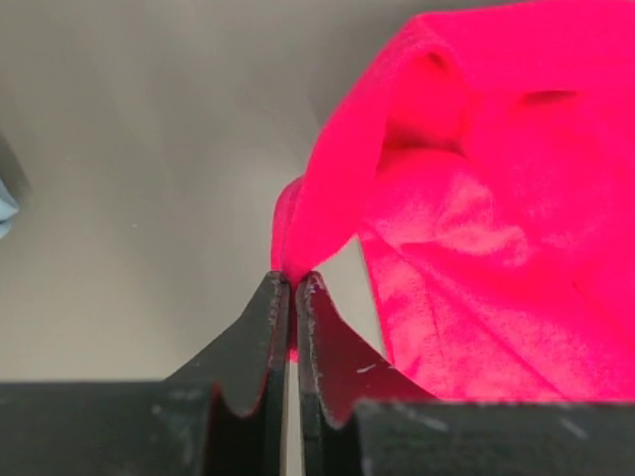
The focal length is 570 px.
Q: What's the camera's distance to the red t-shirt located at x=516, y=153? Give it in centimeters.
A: 22 cm.
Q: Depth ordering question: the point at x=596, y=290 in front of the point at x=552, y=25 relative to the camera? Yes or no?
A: No.
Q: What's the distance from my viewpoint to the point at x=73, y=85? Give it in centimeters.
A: 23 cm.
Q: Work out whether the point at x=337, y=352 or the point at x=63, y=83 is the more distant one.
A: The point at x=63, y=83.
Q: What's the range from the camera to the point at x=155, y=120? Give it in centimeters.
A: 23 cm.
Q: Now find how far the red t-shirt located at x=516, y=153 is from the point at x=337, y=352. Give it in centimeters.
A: 16 cm.
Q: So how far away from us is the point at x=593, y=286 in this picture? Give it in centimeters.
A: 24 cm.
